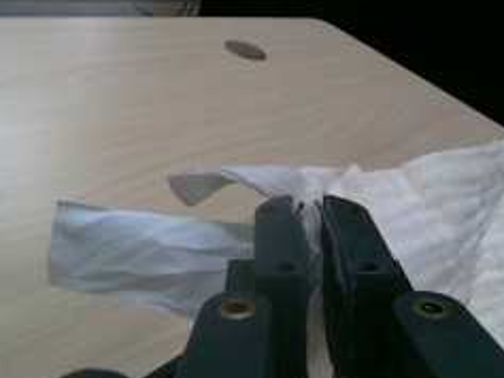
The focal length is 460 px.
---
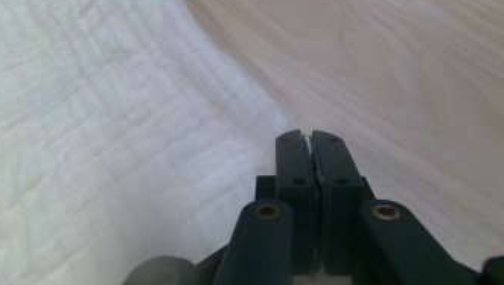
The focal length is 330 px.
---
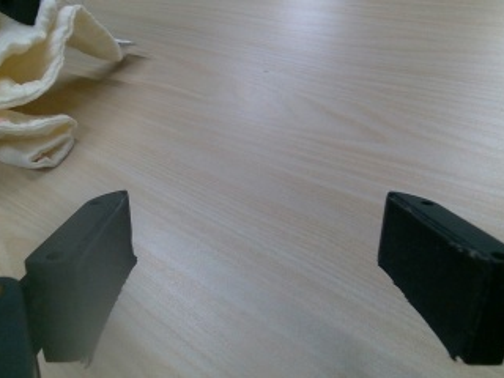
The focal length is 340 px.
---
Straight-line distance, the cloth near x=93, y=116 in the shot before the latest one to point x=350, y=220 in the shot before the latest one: 11.9cm.
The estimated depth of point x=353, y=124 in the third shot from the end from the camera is 45.5cm.
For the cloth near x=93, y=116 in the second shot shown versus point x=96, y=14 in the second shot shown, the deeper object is point x=96, y=14 in the second shot shown.
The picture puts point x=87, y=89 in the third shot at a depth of 28.0cm.
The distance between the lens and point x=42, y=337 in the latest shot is 6.3cm.
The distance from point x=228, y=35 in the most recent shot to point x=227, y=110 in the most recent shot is 12.5cm.
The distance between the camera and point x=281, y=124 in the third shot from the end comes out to 40.9cm.
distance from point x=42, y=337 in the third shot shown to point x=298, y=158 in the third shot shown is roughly 16.4cm
